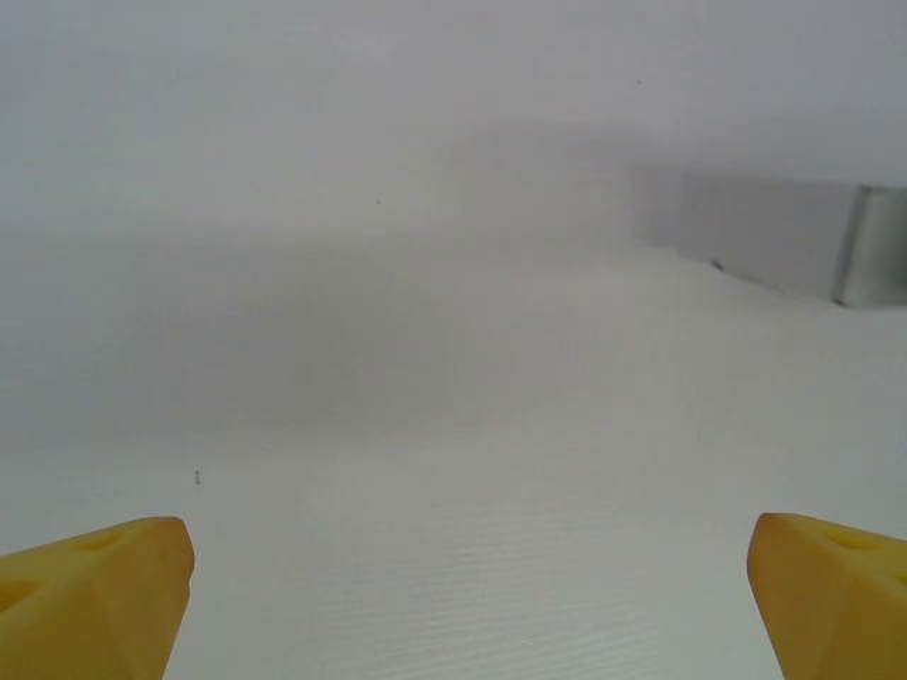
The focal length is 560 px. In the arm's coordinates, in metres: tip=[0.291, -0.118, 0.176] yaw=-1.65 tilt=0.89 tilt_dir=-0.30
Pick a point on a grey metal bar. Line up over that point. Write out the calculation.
Grey metal bar: pixel (794, 241)
Spot straight below the gripper: (362, 564)
Gap right in the picture: about 0.265 m
Gap up in the picture: about 0.197 m
Picture right, in the arm's axes = (cos(yaw), sin(yaw)) = (cos(-1.65), sin(-1.65)) = (-0.079, -0.997)
Picture up, in the arm's axes = (-sin(yaw), cos(yaw)) = (0.997, -0.079)
Move = gap right * picture right + gap up * picture up = 0.265 * (-0.079, -0.997) + 0.197 * (0.997, -0.079) = (0.175, -0.280) m
New position = tip + move = (0.291, -0.118) + (0.175, -0.280) = (0.466, -0.398) m
Length of the move = sqrt(0.175^2 + (-0.280)^2) = 0.330 m
Lined up before the move (within 0.02 m)? 0.330 >= 0.02, so no
